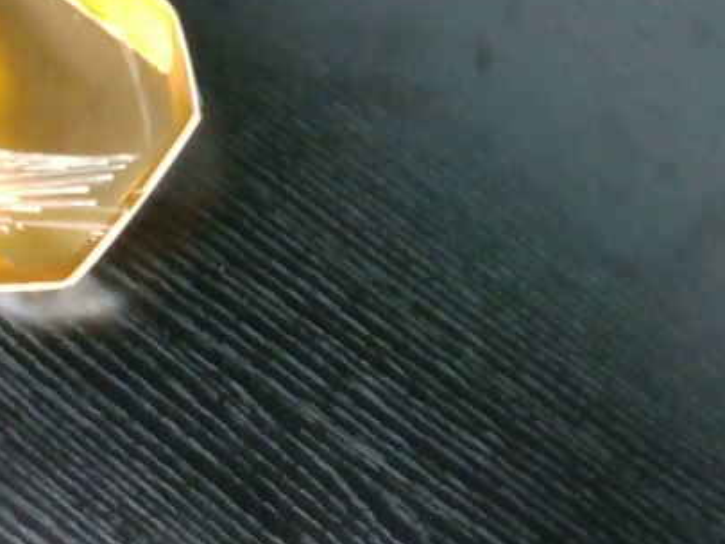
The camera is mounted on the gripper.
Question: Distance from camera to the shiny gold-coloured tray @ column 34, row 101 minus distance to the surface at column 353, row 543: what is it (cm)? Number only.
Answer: 24.8

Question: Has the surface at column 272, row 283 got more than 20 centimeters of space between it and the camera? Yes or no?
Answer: yes

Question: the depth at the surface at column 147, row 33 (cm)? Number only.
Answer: 34.8

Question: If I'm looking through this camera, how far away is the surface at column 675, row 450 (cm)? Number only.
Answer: 34.7

